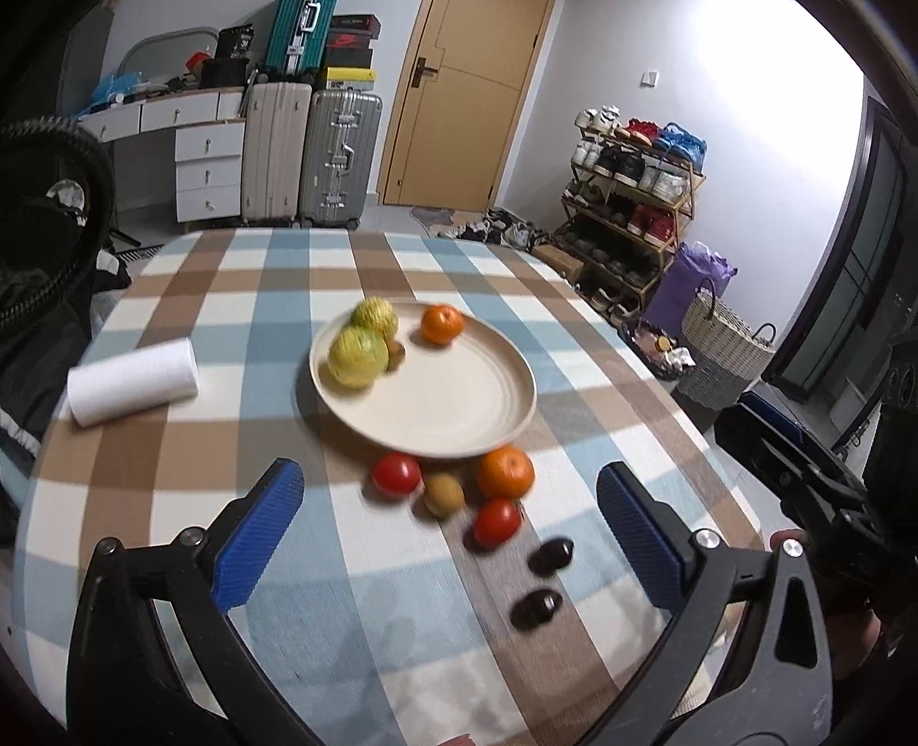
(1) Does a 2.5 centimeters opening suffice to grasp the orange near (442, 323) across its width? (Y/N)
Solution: N.
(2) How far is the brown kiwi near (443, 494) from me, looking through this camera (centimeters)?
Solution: 24.6 centimeters.
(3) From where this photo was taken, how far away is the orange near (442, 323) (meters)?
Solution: 0.401 meters.
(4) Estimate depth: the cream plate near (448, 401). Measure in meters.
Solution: 0.350 meters.
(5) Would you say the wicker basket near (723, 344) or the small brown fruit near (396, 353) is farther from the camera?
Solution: The wicker basket.
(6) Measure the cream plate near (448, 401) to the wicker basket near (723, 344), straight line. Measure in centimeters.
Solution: 118.0 centimeters.
